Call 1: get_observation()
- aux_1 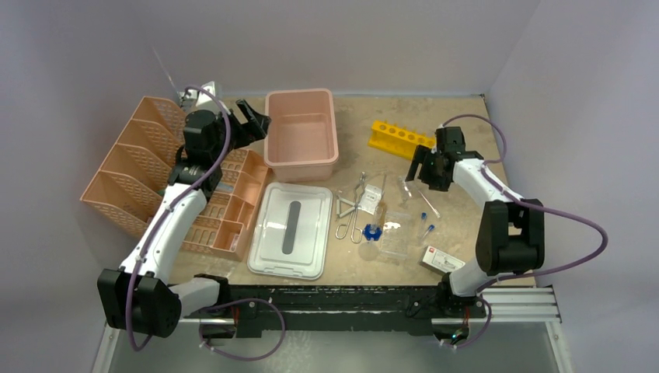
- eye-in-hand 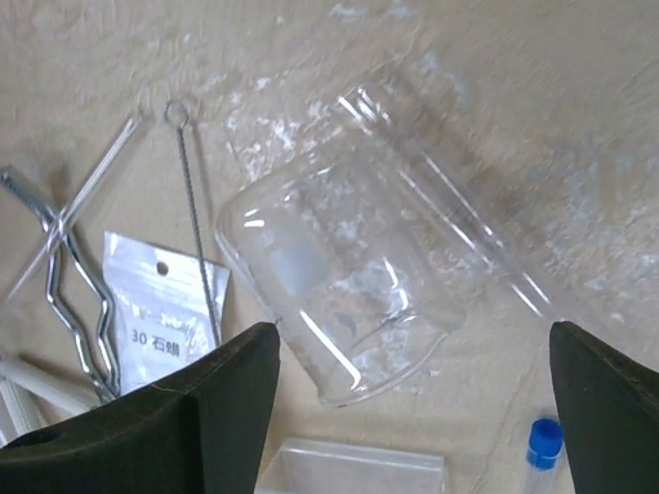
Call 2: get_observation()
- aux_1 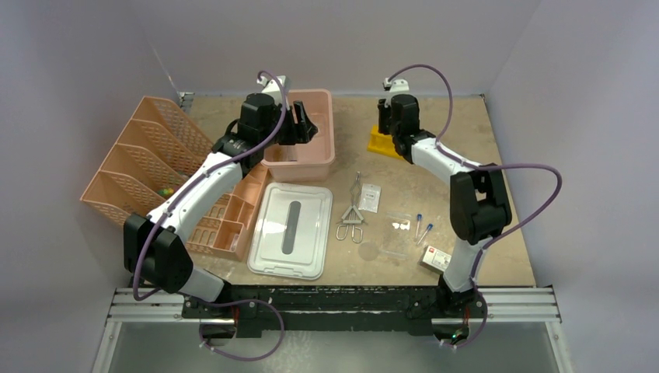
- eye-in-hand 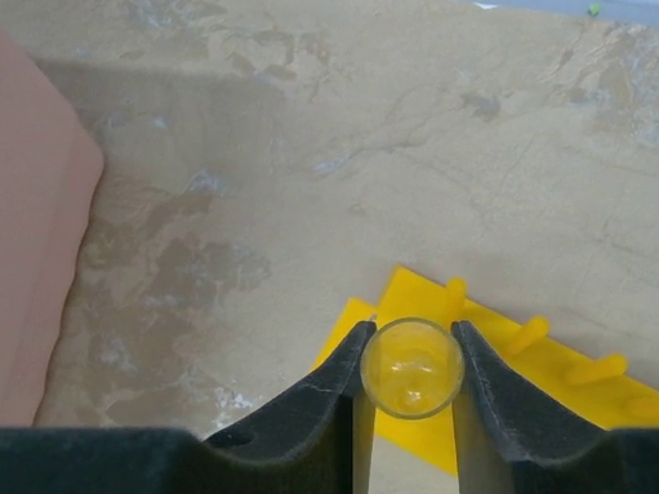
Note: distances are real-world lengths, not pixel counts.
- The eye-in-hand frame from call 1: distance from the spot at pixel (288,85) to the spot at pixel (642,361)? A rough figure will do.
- 6 in or so.
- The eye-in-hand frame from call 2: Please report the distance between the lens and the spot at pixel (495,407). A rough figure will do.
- That's 3 in.
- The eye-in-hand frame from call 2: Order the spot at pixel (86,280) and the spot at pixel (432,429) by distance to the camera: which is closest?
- the spot at pixel (432,429)
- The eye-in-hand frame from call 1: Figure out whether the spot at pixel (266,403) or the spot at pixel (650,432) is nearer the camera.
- The spot at pixel (650,432), I think.
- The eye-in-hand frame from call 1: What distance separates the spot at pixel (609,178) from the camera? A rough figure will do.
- It's roughly 7 in from the lens.
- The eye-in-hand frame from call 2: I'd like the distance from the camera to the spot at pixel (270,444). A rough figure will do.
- Depth: 3 in.
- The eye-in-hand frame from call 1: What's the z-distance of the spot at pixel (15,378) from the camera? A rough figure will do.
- The camera is 12 in from the spot at pixel (15,378).
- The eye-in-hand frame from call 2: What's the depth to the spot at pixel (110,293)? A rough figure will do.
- 12 in, roughly.
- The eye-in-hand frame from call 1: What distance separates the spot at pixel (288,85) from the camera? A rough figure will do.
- The camera is 8 in from the spot at pixel (288,85).
